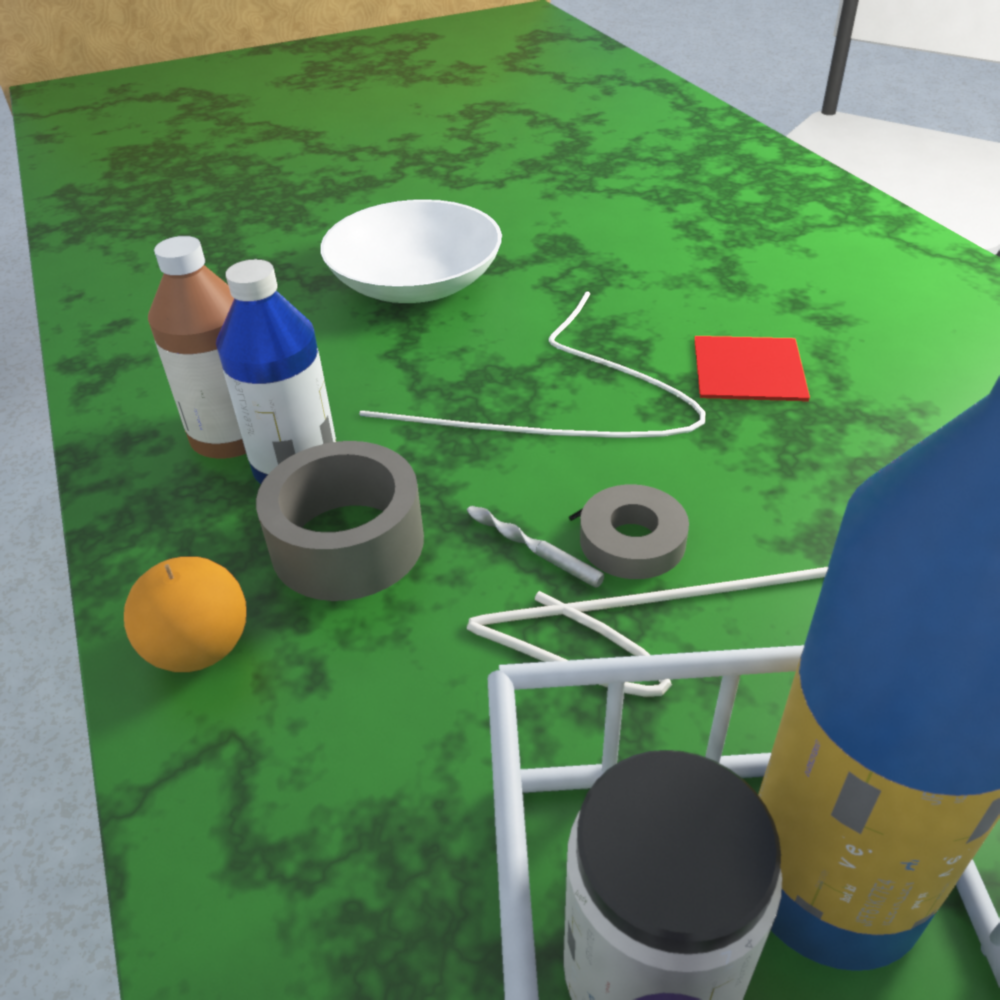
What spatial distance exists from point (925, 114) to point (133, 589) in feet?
10.391

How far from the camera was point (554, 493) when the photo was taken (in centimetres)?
66.7

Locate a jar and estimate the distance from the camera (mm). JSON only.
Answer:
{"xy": [669, 881], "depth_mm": 329}

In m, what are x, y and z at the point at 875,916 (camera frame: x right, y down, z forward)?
(0.156, 0.173, 0.385)

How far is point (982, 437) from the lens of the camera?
0.860ft

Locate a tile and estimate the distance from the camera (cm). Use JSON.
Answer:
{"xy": [750, 368], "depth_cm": 76.5}

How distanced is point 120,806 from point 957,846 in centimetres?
40.5

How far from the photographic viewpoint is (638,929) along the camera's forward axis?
0.320 meters

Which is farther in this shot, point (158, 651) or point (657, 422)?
point (657, 422)

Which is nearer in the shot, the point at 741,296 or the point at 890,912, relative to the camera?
the point at 890,912

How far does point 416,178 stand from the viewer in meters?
1.070

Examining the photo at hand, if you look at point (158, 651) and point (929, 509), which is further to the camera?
point (158, 651)

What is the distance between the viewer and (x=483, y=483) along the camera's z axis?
67.7 centimetres

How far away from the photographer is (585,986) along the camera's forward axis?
381mm

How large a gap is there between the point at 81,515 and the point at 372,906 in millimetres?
372

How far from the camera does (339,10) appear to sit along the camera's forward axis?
1468 mm

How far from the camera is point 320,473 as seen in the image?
0.638m

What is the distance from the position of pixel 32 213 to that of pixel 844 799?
1.044 meters

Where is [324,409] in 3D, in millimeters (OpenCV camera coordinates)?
(-125, -65, 659)
